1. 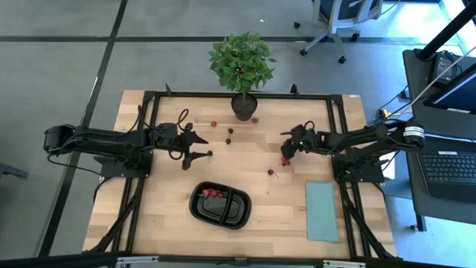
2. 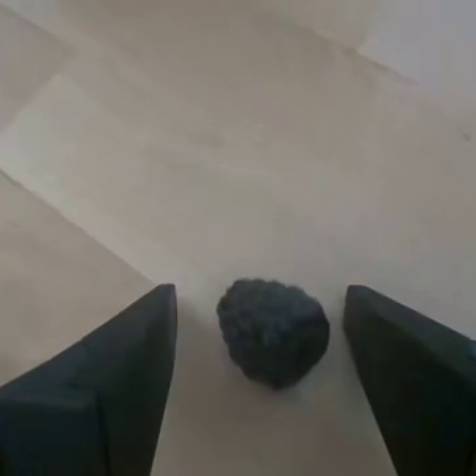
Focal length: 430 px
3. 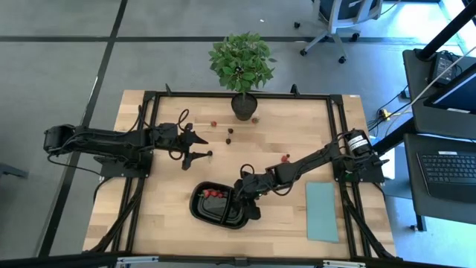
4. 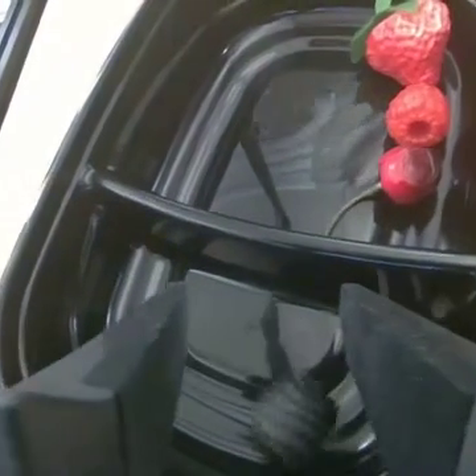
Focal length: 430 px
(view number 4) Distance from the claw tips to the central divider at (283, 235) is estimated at 32 mm.
